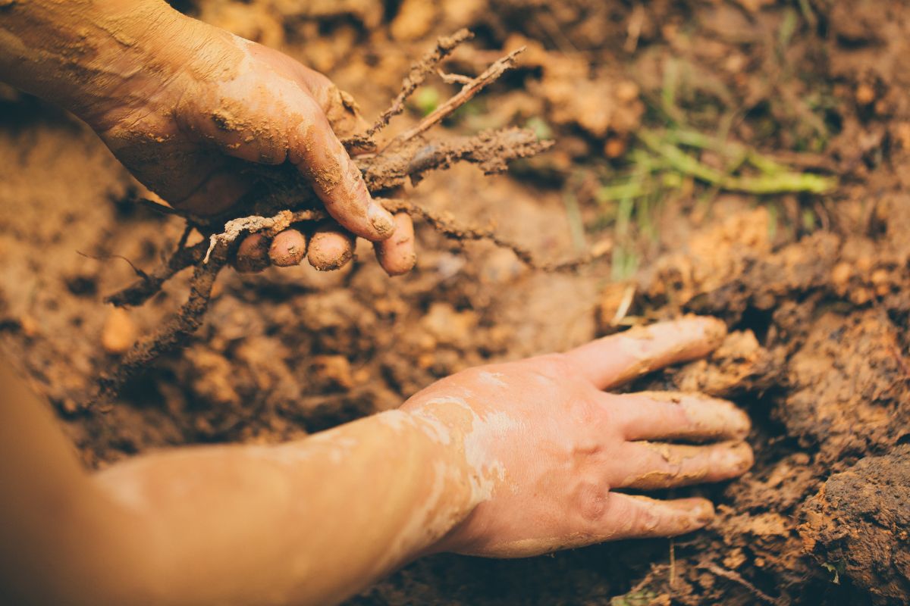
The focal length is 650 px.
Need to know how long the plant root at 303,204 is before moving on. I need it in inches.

14.2 inches.

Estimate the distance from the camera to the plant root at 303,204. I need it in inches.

16.4 inches or so.

